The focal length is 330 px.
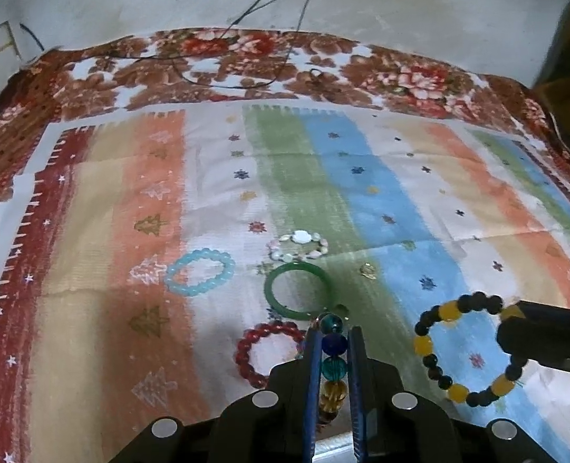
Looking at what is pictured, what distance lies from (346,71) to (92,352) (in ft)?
2.975

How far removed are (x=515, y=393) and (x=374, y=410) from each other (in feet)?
1.074

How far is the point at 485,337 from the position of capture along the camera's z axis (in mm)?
314

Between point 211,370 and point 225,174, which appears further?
point 225,174

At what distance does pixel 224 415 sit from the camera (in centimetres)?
7.1

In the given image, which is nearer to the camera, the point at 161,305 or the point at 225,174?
the point at 161,305

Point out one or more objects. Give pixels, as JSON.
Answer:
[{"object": "green bangle", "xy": [299, 292]}, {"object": "black-yellow bracelet", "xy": [465, 350]}]

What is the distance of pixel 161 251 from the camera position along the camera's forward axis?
1.169 feet

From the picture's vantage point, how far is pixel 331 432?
0.224 metres

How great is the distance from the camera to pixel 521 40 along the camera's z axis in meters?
0.941

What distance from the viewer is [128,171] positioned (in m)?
0.452

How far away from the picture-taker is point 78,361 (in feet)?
0.810

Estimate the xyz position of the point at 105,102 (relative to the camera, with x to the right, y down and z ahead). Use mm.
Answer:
(-415, -297, 615)

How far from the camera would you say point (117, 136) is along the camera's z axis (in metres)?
0.520

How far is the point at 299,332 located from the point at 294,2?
994 mm

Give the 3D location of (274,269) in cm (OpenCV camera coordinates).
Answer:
(-1.1, 4.2, 36.1)

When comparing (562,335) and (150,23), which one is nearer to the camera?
(562,335)

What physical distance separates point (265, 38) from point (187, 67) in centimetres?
29.0
